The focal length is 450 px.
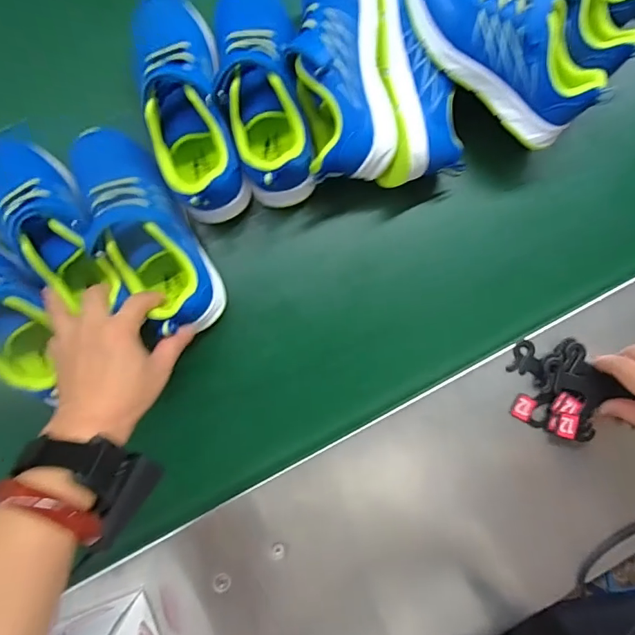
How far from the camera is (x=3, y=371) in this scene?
383 millimetres

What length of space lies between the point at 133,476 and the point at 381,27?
1.399 feet

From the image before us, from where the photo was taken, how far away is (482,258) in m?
0.485

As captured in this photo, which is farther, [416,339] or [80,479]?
[416,339]

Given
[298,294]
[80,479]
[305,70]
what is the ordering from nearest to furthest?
[80,479] < [305,70] < [298,294]

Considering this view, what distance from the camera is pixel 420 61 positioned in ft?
1.342

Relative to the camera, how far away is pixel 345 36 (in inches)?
15.25

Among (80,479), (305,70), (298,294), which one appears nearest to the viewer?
(80,479)

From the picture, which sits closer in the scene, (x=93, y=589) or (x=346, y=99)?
(x=346, y=99)

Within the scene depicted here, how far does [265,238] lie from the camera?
46.7 centimetres

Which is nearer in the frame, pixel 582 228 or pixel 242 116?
pixel 242 116

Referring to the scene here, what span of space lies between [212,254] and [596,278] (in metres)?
0.418

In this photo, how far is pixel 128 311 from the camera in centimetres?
35.9

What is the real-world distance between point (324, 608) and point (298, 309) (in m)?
0.339

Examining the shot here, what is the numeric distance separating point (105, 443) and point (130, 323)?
0.093 m

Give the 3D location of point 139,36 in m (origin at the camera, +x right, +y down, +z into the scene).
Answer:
(-0.163, -0.258, 0.420)

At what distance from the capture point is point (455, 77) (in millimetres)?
414

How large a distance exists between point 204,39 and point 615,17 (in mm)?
400

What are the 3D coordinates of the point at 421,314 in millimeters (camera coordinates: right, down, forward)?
(114, -4, 490)

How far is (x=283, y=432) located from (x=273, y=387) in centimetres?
4.8

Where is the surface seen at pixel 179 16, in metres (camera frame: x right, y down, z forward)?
(-0.128, -0.281, 0.426)

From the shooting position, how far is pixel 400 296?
0.487m

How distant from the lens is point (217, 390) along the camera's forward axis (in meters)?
0.450
